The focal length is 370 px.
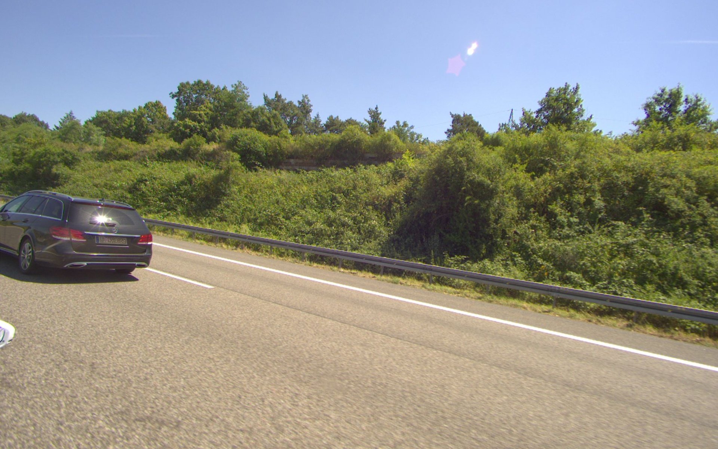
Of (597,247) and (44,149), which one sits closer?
(597,247)

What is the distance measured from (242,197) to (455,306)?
1962cm

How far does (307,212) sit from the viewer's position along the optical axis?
2268 cm

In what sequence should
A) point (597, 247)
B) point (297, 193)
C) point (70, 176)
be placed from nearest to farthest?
point (597, 247) < point (297, 193) < point (70, 176)

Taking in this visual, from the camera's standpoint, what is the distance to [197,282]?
8.16m

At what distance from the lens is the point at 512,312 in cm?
979

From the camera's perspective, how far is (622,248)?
45.0 feet

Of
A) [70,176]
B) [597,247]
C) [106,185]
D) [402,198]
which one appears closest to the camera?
[597,247]

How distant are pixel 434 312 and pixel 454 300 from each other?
2.56 meters

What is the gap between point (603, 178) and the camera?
17.0 metres

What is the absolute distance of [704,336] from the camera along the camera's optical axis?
34.3 ft

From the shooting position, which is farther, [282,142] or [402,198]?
[282,142]

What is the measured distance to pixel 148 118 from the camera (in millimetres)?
74167

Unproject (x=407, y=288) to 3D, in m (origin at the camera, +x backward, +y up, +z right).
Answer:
(-12.01, -1.70, 1.51)

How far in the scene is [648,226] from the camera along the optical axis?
14473mm

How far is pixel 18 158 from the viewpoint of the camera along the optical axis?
47992 mm

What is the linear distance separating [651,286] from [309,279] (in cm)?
1044

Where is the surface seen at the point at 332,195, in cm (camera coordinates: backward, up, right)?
(-2379, 240, -180)

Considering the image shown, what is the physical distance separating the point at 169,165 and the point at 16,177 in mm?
25603

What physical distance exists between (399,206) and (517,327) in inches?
482

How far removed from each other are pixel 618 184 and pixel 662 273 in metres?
5.25

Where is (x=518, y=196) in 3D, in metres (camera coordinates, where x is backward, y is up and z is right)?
(-17.31, 1.70, 7.40)
